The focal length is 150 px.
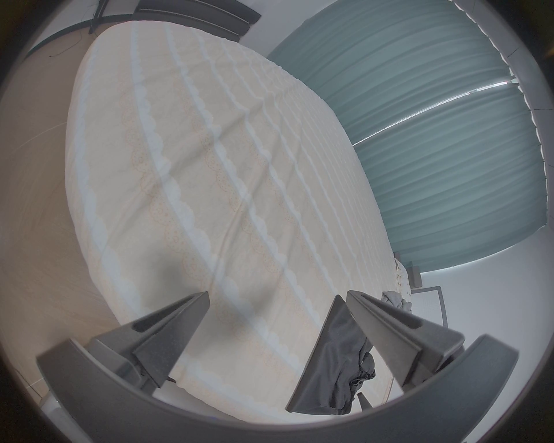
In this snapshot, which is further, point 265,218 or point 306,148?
point 306,148

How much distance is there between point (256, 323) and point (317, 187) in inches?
11.24

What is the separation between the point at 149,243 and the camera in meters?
0.098

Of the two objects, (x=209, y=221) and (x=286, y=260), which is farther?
(x=286, y=260)

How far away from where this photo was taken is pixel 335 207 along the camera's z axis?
37.3 centimetres

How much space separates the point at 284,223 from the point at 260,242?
0.176ft

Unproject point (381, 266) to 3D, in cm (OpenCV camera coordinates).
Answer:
(55.3, 23.6, 66.6)

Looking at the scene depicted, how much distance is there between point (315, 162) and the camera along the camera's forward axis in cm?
36.1

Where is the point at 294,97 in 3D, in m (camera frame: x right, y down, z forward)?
(0.063, -0.432, 0.428)

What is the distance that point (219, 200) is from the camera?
15.5cm

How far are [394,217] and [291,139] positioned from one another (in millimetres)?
1634

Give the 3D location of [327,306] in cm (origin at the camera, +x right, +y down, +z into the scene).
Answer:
(9.4, 15.5, 24.2)

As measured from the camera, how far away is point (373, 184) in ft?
4.524

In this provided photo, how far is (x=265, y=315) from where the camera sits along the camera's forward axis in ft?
0.505

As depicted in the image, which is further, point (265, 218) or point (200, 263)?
point (265, 218)

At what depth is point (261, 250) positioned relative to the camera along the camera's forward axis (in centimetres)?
17.7

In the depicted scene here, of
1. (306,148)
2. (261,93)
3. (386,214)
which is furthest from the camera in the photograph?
(386,214)

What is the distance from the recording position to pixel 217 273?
133mm

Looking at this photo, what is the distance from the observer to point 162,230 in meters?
0.109

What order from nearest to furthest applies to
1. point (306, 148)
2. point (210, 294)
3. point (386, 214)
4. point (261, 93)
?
point (210, 294), point (261, 93), point (306, 148), point (386, 214)

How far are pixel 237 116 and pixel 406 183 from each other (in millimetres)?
1674

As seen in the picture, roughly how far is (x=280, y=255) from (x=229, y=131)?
0.187 meters

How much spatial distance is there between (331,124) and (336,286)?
2.749 feet
